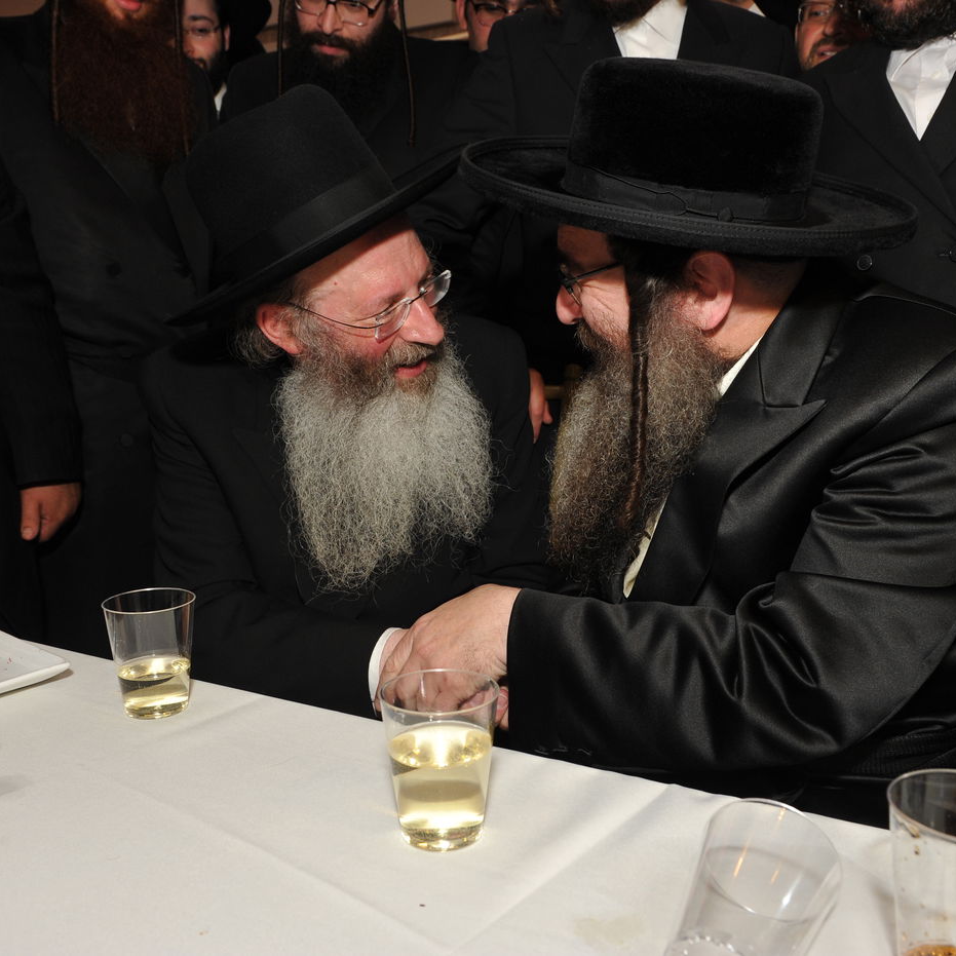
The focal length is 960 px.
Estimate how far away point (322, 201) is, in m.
0.842
